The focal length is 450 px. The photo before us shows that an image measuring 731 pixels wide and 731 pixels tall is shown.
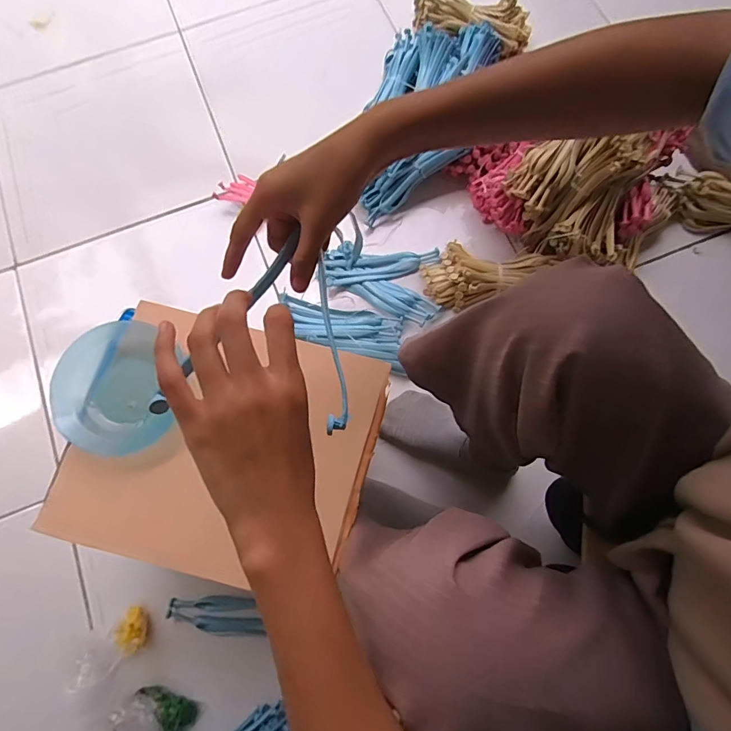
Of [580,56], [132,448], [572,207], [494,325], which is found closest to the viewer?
[580,56]

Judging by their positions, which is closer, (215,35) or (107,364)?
(107,364)

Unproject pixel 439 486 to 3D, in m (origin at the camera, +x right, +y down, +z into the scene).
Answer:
(0.111, 0.181, 0.664)

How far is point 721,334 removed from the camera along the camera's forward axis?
0.695 m

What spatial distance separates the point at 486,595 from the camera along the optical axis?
0.256m

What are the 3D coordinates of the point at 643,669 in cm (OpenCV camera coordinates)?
(19.0, 20.8, 30.2)

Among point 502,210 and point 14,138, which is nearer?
point 502,210

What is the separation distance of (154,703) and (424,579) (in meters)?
0.518

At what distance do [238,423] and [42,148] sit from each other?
0.995 m

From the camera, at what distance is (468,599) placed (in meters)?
0.249

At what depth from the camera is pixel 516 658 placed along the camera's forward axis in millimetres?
245

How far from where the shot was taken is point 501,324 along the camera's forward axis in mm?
330

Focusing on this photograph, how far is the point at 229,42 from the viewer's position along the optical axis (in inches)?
40.31

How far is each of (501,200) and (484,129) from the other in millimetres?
415

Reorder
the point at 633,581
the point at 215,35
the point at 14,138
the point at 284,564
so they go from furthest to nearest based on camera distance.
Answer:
the point at 215,35 → the point at 14,138 → the point at 633,581 → the point at 284,564

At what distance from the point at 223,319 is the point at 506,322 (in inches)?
7.80

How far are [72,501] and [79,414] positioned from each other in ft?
0.260

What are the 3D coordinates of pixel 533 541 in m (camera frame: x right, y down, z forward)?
(0.243, 0.254, 0.641)

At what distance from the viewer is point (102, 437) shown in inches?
16.87

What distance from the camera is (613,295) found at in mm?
297

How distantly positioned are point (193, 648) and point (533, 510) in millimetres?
512

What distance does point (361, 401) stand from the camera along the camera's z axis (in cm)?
43.9

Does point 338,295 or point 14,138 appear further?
point 14,138
